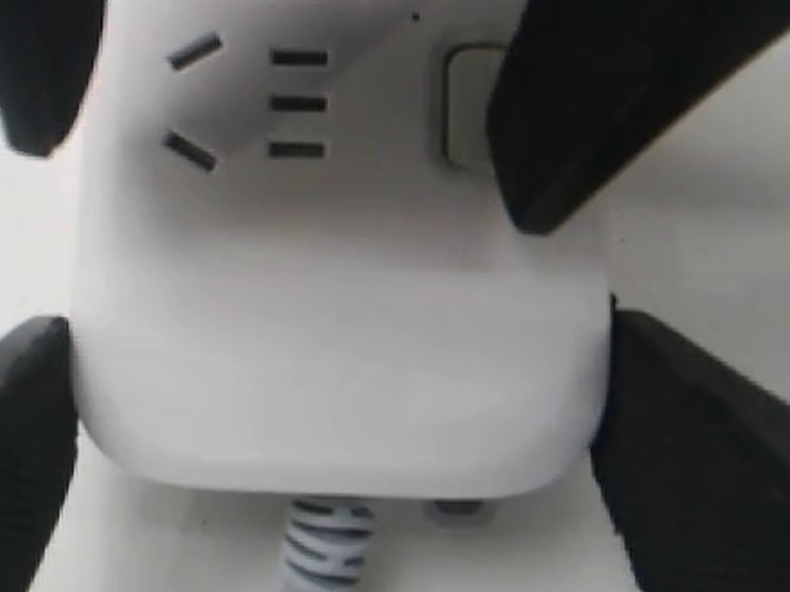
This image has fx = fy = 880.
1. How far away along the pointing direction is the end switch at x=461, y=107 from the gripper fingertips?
0.9 cm
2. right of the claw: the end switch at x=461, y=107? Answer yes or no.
yes
